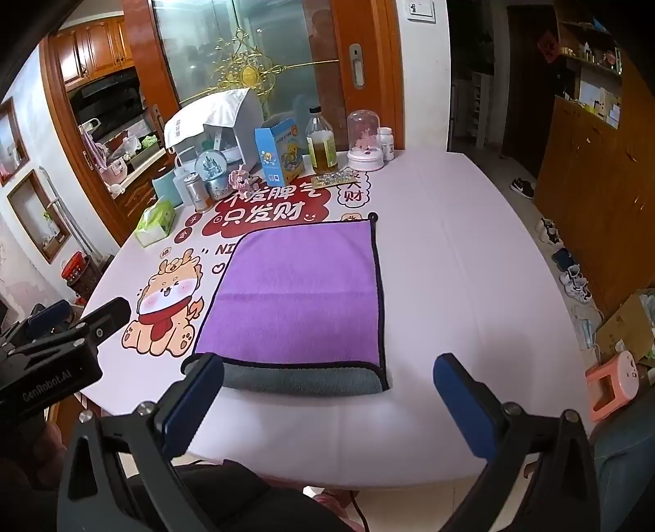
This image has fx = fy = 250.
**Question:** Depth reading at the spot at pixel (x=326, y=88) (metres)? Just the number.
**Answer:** 0.653

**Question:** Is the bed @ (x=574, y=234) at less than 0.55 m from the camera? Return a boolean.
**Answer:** no bed in this image

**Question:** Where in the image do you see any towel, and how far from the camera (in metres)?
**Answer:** (x=303, y=295), 0.401 m

